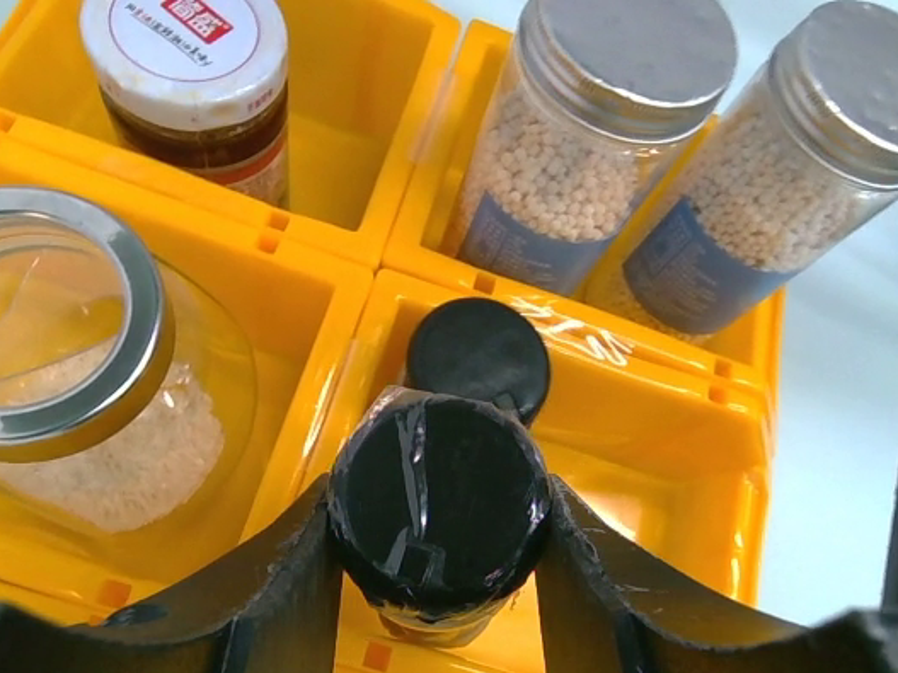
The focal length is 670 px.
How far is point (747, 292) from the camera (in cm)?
24.6
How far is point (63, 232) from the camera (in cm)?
16.9
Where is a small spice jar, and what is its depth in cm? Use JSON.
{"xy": [189, 69], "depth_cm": 20.2}
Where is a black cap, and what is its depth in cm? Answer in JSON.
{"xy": [476, 350], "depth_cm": 18.4}
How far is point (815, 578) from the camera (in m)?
0.306
